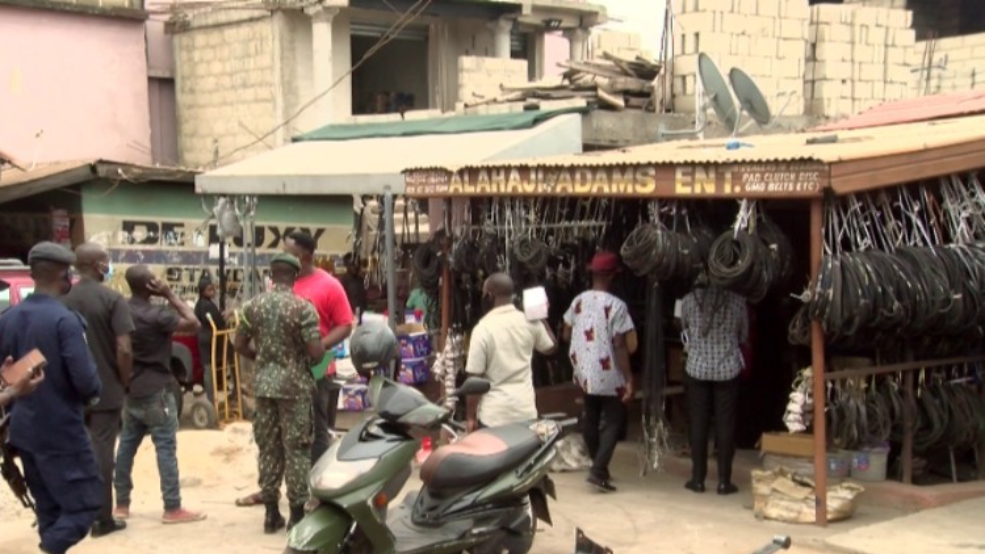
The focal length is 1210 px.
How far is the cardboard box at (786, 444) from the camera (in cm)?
798.0
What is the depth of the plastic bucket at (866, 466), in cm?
790.2
